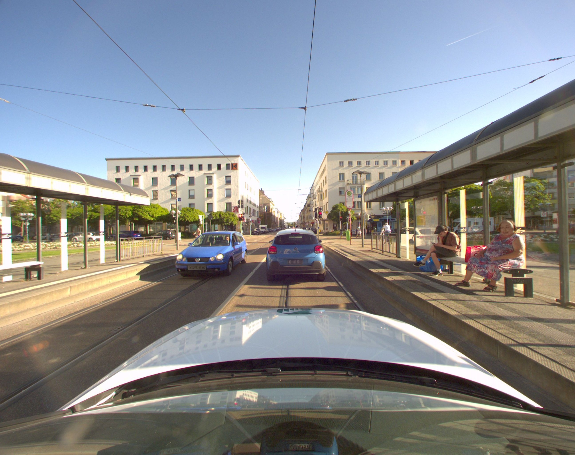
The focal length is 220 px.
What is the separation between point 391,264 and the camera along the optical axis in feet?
21.9

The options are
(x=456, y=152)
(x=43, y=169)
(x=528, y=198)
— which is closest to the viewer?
(x=456, y=152)

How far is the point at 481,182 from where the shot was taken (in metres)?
4.65

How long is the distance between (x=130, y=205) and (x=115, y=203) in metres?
0.55

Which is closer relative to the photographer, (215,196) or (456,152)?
(456,152)

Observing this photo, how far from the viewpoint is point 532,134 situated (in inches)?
101

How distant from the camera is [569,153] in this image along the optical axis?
3283 millimetres

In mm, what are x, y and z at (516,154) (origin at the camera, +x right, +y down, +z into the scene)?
(4124, -1297, 3946)

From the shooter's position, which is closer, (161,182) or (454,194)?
(454,194)

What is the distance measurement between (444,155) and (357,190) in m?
45.6

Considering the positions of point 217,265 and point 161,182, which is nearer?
point 217,265

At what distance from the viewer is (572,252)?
33.7ft

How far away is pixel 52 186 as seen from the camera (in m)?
5.17

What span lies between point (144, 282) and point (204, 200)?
45.4 m

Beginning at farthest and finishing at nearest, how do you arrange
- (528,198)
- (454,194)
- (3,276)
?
(528,198) > (454,194) > (3,276)

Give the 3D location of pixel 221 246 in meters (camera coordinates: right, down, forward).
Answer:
(-2.43, 0.71, 7.42)

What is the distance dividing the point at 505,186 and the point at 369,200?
7072 centimetres

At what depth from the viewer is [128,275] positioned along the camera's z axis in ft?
21.3

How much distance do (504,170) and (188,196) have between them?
173 ft

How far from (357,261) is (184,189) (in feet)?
164

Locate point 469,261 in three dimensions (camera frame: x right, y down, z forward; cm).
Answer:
(352, 69, 425)

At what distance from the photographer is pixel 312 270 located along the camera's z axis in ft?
18.6

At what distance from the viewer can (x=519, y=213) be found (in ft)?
13.2
